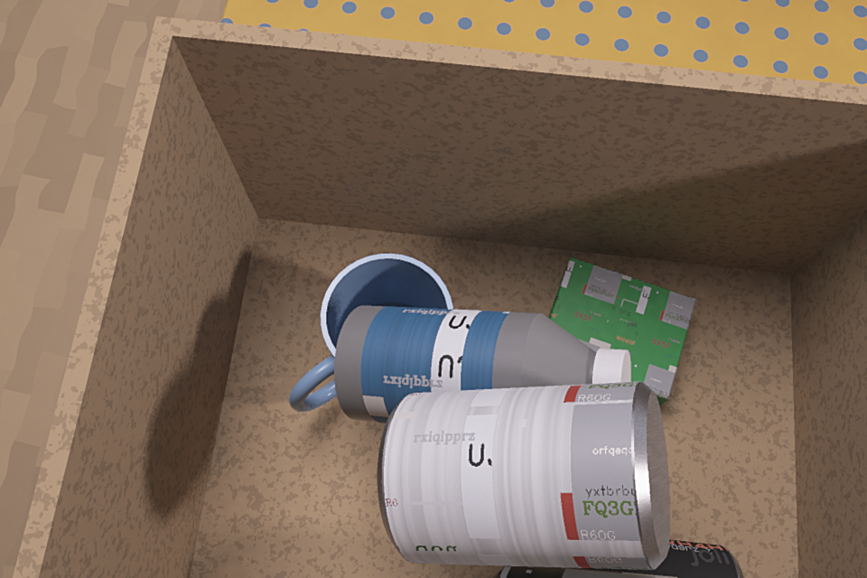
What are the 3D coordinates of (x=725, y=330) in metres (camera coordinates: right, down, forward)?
(0.202, 0.028, 0.582)

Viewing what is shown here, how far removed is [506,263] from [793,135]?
0.734 ft

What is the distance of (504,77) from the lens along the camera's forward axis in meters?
0.403

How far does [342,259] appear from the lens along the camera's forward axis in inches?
23.50

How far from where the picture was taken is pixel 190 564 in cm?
52.6

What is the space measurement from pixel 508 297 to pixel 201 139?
0.237m

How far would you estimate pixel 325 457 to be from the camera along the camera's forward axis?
553 millimetres

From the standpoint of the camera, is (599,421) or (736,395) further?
(736,395)

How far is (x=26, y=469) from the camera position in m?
1.234

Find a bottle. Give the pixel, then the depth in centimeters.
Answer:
(458,356), 40.0 centimeters

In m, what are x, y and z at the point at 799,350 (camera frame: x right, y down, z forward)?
(0.246, 0.041, 0.566)

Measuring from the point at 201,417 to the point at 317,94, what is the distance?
0.214 m

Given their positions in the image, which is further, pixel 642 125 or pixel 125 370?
pixel 642 125

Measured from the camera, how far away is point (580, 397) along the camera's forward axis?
336 millimetres

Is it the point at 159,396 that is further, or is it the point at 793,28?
the point at 793,28

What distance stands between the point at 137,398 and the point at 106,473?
0.137 feet

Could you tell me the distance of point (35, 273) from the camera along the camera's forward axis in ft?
4.369

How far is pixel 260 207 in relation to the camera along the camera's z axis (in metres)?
0.587
